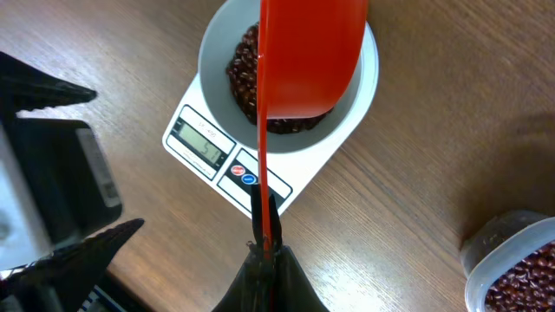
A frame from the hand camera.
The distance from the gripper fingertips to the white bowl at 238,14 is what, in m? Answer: approx 0.192 meters
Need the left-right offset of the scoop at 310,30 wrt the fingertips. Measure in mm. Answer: 11 millimeters right.
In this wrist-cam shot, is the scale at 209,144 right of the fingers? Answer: no
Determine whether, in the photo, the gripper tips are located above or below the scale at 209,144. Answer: The gripper tips appear below the scale at 209,144 in the photo.
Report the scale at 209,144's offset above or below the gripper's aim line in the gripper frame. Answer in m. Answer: Move 0.042 meters down.
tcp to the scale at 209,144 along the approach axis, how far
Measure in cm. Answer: That'd be 20.4 centimeters.
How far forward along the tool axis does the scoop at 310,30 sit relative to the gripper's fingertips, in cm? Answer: About 1.9 centimeters, forward only.
